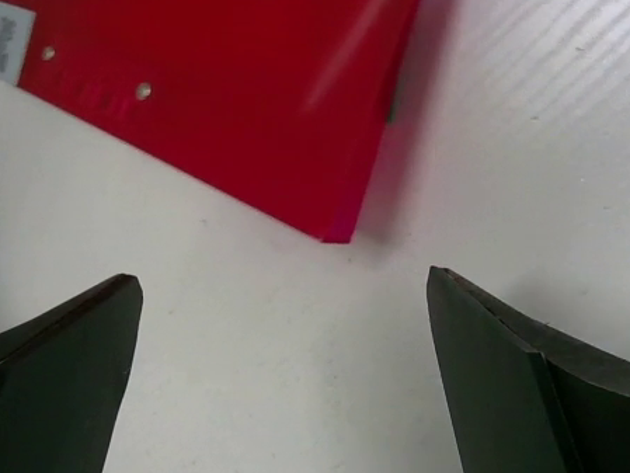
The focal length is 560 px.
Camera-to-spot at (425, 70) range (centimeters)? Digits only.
19.6
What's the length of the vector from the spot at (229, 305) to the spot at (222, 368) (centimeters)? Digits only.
3.5
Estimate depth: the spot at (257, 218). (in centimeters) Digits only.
25.6
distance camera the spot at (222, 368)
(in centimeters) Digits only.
28.5
